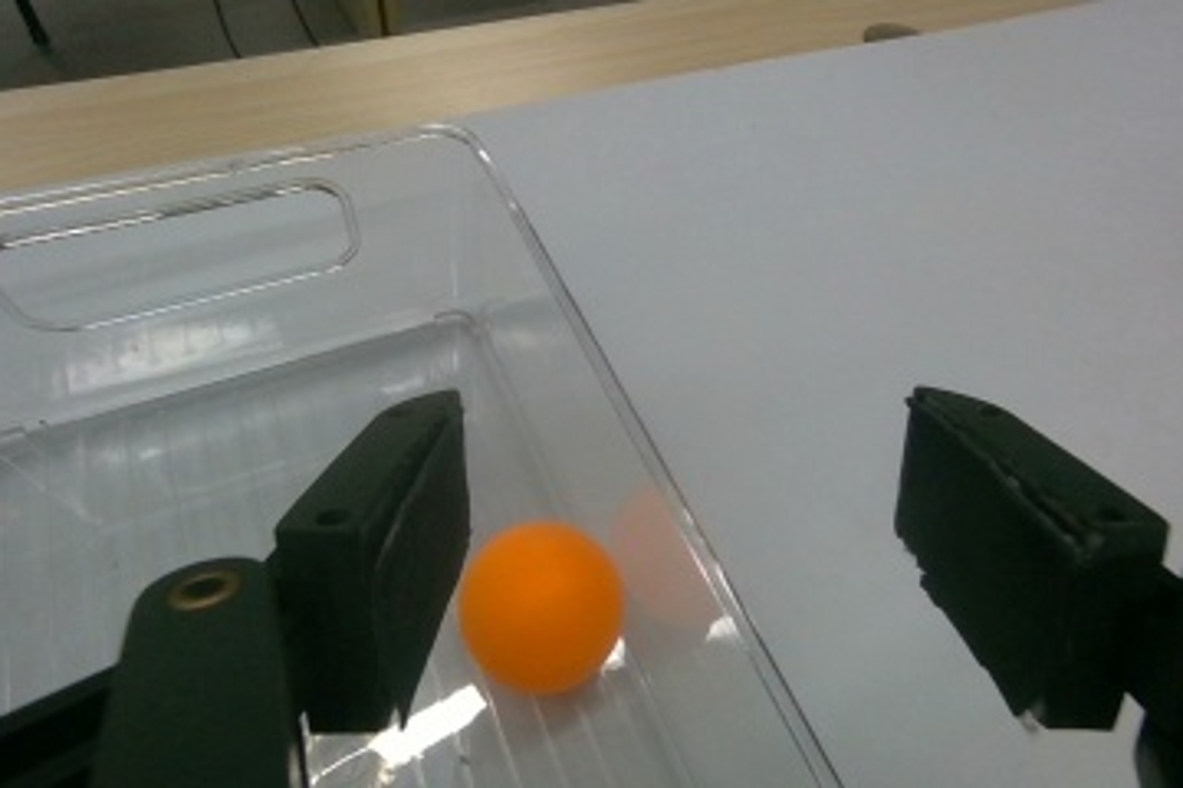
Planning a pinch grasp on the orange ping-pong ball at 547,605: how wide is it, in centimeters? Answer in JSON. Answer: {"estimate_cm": 3.8}
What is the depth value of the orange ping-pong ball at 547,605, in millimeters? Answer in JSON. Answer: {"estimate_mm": 163}
